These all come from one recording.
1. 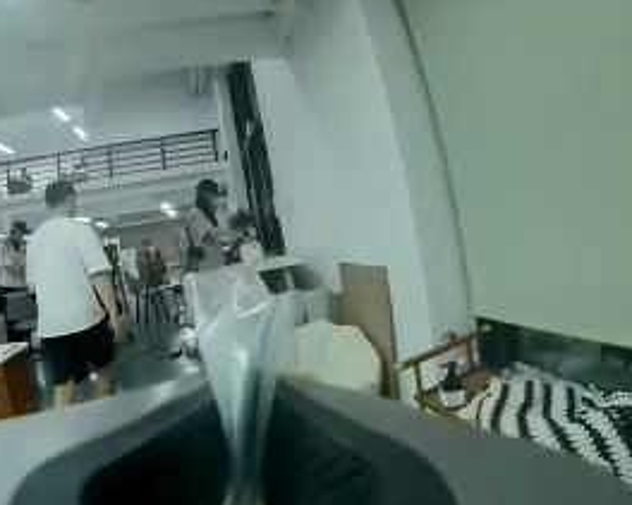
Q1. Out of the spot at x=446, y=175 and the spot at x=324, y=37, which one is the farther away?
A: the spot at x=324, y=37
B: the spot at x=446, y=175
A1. A: the spot at x=324, y=37

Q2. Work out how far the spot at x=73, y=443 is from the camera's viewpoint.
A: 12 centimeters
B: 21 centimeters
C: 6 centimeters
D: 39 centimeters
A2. C: 6 centimeters

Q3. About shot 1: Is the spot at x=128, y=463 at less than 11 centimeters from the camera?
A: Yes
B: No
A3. A: Yes

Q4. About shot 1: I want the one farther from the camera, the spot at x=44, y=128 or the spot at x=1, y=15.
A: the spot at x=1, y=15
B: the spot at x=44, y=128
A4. B: the spot at x=44, y=128

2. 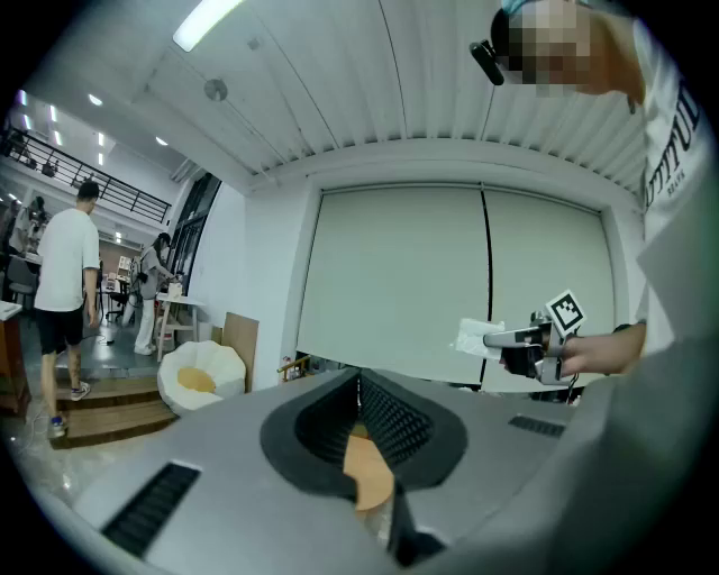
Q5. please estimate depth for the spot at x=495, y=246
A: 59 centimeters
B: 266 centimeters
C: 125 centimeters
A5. C: 125 centimeters

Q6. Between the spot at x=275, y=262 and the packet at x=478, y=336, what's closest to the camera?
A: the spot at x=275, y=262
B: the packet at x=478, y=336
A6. B: the packet at x=478, y=336

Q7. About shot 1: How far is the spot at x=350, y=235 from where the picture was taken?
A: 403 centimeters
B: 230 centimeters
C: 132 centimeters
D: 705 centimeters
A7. B: 230 centimeters

